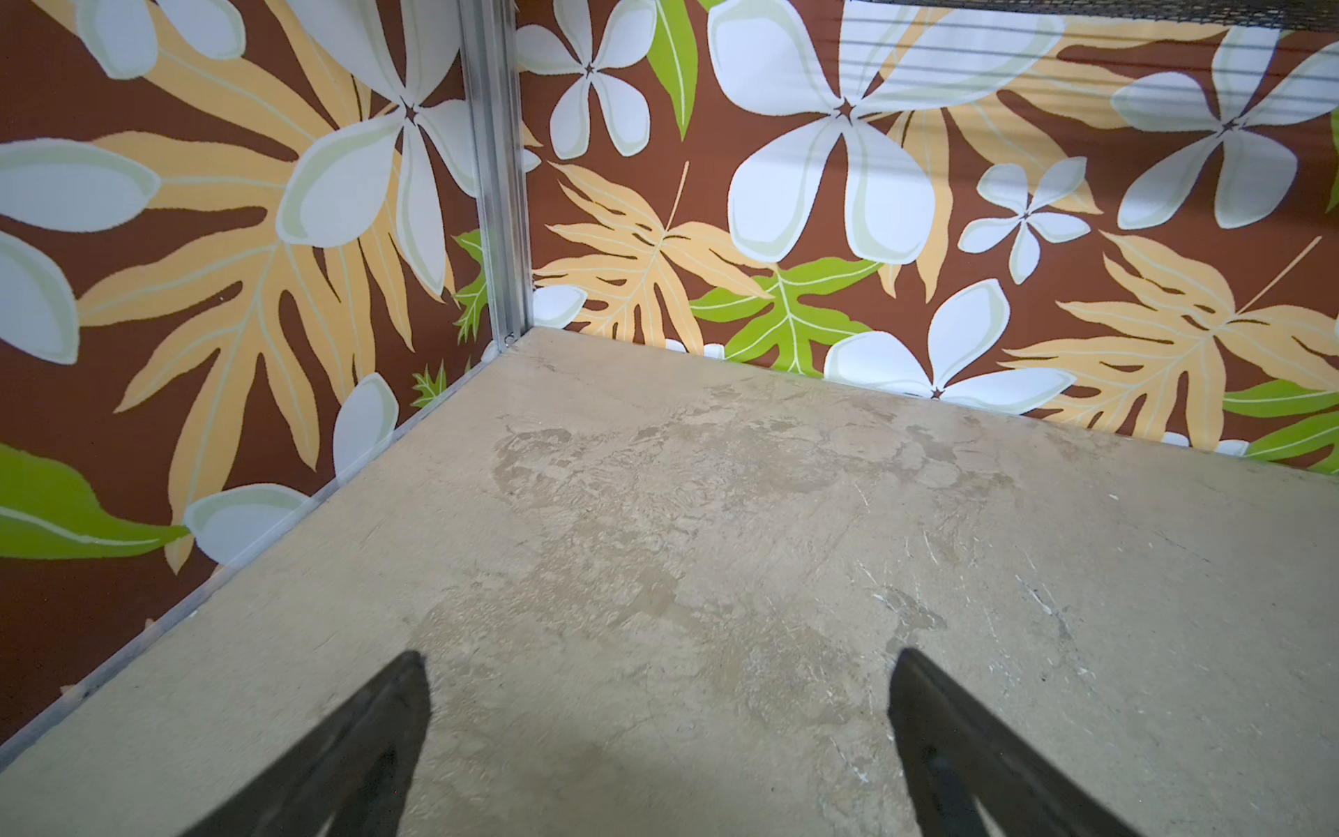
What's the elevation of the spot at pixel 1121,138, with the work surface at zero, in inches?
It's 8.4 inches up.
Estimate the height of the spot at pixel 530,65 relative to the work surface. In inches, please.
It's 9.0 inches up.
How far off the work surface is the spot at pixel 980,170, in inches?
It's 7.3 inches up.
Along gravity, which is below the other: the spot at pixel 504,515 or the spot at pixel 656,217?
The spot at pixel 504,515 is lower.
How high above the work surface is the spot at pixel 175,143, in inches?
It's 7.1 inches up.
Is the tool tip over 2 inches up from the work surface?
Yes
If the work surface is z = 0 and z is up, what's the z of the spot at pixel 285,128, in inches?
Its height is 7.2 inches.
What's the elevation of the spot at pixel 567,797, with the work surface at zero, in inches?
It's 0.0 inches up.
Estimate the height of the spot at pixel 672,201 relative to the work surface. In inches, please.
It's 5.2 inches up.
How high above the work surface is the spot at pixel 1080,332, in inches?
It's 2.7 inches up.
